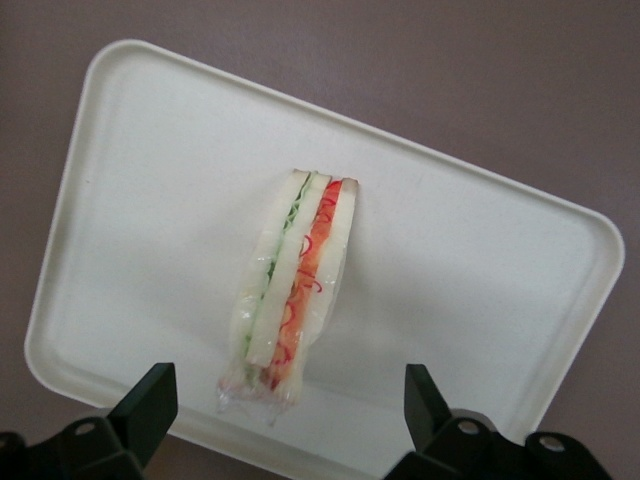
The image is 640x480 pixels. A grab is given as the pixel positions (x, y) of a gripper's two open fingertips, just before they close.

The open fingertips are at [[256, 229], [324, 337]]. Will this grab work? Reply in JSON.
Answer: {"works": false, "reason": "slips"}

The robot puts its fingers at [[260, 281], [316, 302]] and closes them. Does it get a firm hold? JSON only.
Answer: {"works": false, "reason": "too_narrow"}

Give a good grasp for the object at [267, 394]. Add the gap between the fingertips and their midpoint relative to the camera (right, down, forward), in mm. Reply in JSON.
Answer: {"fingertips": [[228, 267], [353, 302]], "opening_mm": 75, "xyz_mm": [-19, 23, 226]}

